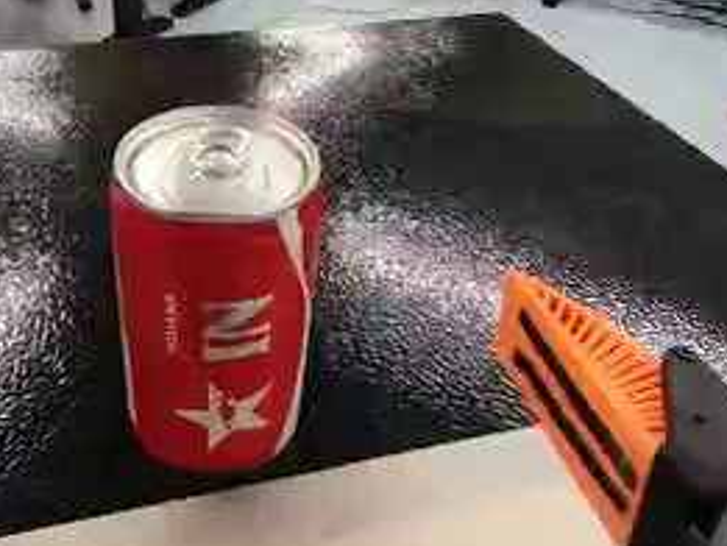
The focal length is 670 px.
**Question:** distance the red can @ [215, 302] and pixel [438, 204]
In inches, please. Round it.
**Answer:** Somewhere around 8 in.

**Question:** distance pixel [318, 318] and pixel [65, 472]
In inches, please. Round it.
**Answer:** Somewhere around 4 in.

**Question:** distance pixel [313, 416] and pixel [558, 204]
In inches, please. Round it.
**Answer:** Somewhere around 7 in.

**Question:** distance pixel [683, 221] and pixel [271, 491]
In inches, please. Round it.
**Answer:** Somewhere around 10 in.

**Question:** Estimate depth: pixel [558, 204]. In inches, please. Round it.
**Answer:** The depth is 14 in.

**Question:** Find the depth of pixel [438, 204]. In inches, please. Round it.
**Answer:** Roughly 14 in from the viewpoint.

